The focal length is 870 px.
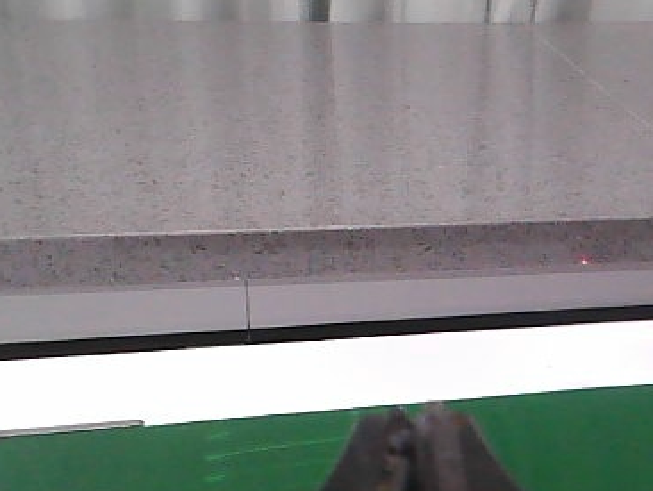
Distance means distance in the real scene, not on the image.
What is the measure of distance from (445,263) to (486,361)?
0.08m

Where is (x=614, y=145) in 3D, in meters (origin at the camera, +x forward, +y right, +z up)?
(0.765, 0.257, 0.090)

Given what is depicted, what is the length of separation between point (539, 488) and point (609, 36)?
2.864 ft

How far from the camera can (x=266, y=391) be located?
60.4cm

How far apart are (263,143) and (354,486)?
68.7 centimetres

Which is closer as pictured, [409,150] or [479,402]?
[479,402]

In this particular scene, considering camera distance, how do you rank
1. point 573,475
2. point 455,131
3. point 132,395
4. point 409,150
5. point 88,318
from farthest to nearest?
point 455,131
point 409,150
point 88,318
point 132,395
point 573,475

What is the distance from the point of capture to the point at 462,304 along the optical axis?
66.8 cm

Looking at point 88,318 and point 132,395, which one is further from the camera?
point 88,318

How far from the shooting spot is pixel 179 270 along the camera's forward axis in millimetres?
619

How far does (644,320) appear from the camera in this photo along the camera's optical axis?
67.8 centimetres

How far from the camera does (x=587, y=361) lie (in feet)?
2.06

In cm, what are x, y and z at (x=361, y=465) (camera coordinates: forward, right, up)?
(9.3, 0.4, -2.4)

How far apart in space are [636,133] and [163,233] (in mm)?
450

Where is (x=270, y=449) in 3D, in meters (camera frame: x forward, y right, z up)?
(0.447, -0.028, -0.103)

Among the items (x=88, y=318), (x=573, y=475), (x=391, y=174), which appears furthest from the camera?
(x=391, y=174)

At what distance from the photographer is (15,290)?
618 millimetres

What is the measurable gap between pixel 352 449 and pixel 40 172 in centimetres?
64.8

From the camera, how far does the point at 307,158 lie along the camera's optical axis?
73.3 cm

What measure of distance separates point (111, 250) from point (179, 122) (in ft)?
0.78

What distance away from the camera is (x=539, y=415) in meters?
0.46

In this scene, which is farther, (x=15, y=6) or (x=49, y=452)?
(x=15, y=6)

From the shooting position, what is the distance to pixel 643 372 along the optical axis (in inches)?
24.23
